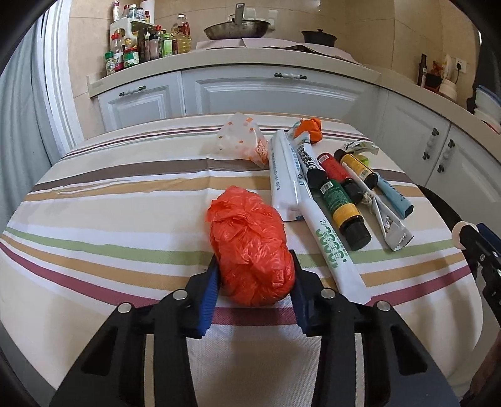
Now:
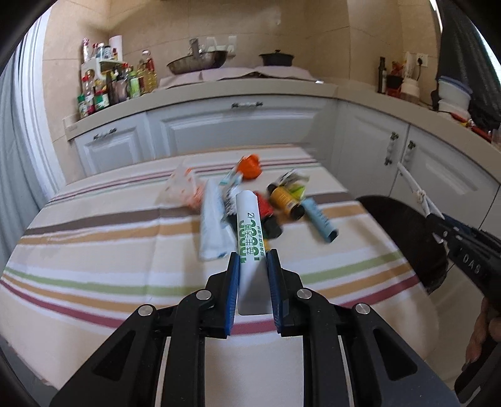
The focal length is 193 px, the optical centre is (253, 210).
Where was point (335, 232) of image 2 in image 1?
[412, 207]
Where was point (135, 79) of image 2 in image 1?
[169, 41]
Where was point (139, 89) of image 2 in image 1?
[172, 51]
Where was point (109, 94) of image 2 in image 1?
[140, 52]
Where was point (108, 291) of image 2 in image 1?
[133, 258]
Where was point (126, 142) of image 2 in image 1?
[155, 101]
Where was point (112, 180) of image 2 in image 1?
[141, 132]
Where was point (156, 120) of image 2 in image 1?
[190, 80]
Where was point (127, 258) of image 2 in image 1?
[163, 214]
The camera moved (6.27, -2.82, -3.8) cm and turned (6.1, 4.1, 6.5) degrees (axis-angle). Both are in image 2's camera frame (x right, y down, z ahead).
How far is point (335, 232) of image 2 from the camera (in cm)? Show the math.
Same point in image 1: (412, 207)
Lens distortion: too large to triangulate
Depth by eye ≈ 20.1 cm
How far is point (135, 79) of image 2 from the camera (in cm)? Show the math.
Same point in image 1: (169, 41)
Lens distortion: too large to triangulate
Depth by eye ≈ 64.5 cm
